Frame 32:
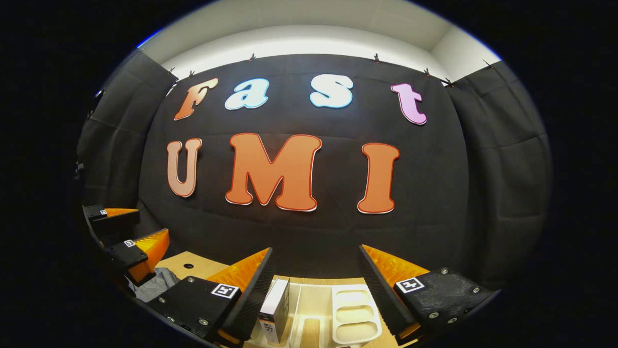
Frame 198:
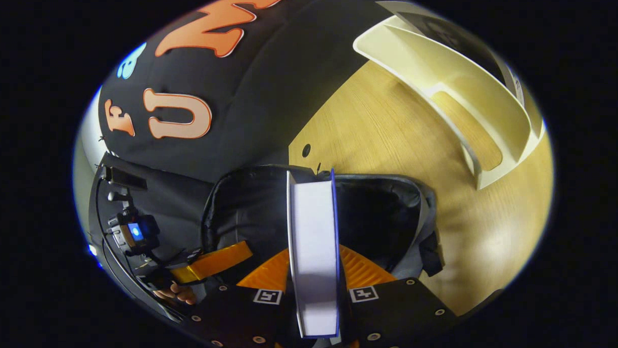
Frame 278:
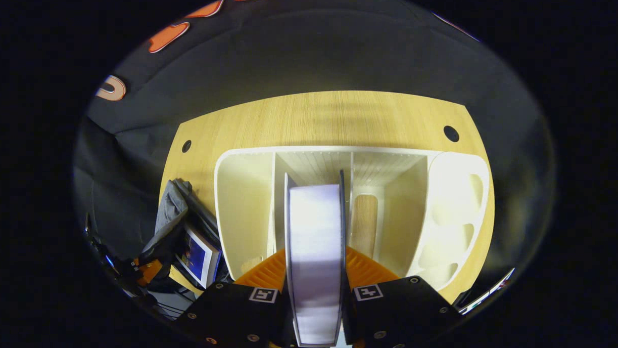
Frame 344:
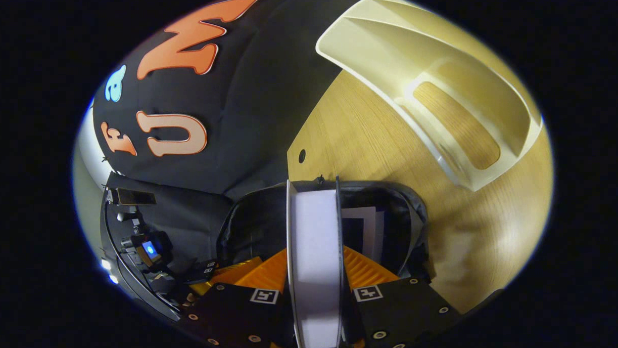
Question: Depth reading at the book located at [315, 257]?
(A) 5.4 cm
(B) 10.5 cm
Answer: B

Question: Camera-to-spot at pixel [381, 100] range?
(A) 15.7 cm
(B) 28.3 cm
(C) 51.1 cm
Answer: B

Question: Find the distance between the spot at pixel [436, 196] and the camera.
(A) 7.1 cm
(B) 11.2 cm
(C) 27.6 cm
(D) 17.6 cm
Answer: D

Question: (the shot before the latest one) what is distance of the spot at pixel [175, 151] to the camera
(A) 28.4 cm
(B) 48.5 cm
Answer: B

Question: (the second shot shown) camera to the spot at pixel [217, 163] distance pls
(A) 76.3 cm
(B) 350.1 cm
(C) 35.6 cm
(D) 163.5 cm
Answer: A

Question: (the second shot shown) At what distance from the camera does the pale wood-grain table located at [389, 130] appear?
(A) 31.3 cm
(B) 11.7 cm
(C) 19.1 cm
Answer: A

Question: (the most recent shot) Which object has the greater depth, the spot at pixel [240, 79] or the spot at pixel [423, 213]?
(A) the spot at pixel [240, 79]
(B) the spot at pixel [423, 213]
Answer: A

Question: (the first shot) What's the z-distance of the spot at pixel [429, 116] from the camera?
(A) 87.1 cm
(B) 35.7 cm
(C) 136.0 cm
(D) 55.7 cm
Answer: D

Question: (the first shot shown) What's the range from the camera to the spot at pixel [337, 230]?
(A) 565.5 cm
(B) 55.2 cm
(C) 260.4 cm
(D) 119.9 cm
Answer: B

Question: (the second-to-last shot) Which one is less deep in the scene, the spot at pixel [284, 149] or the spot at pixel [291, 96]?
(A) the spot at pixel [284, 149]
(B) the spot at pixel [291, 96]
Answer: A

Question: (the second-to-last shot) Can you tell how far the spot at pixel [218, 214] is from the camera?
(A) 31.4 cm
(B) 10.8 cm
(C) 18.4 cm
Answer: C

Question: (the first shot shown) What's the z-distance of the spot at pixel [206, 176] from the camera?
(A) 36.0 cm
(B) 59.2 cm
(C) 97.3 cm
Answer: B

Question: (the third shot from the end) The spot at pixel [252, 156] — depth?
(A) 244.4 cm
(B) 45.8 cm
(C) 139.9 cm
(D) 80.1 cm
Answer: D

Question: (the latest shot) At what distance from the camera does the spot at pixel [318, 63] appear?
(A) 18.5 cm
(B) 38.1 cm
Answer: B

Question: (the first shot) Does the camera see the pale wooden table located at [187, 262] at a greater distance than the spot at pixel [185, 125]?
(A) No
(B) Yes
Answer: A

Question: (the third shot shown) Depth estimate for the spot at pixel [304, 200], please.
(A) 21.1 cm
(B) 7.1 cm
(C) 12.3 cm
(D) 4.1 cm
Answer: C

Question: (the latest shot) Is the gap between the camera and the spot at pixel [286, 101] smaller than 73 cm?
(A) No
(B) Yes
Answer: B

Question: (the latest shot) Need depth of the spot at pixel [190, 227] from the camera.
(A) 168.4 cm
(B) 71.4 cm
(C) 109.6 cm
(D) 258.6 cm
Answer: B

